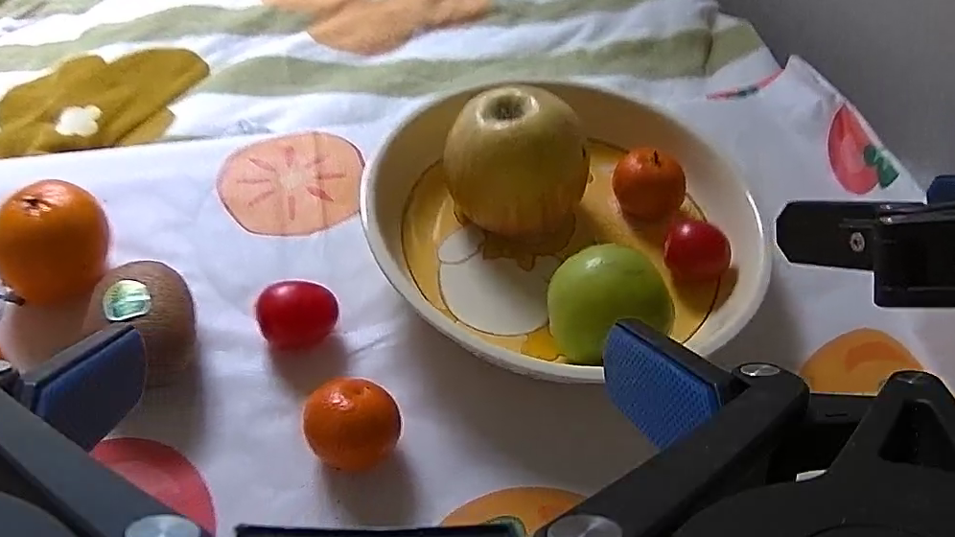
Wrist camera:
breadth of the yellow pear @ (516, 159): 7.0 cm
nearer item, the green apple @ (607, 297) vs the flowered quilt @ (194, 1): the green apple
depth of the cream bowl @ (752, 258): 30.6 cm
the red tomato @ (695, 247)–the flowered quilt @ (194, 1) distance: 75.5 cm
closer to camera (the yellow pear @ (516, 159) vs the mandarin @ (352, 424)): the mandarin
